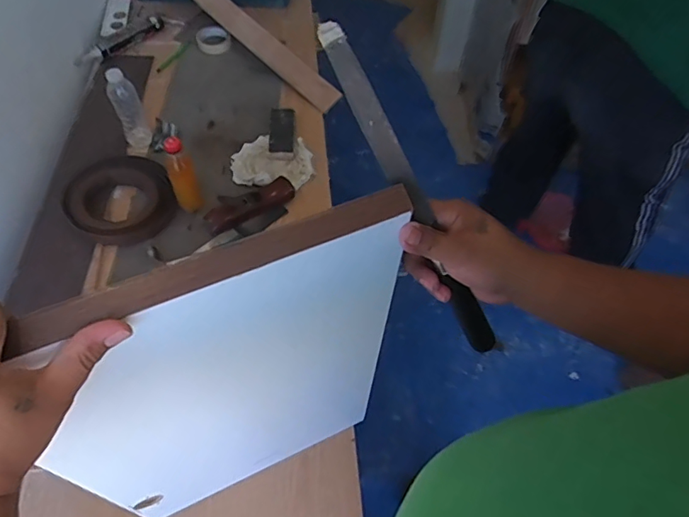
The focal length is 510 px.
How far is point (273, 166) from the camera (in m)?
1.140
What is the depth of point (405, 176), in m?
0.405
